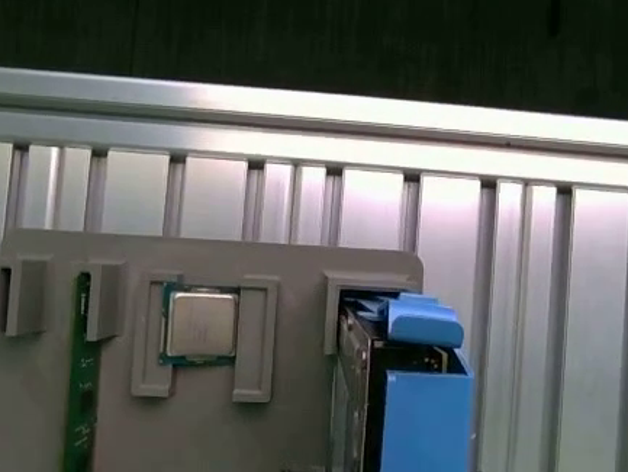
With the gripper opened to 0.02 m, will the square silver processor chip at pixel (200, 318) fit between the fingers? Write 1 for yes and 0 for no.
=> 0
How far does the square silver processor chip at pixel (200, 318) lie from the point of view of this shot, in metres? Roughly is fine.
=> Around 0.27 m.
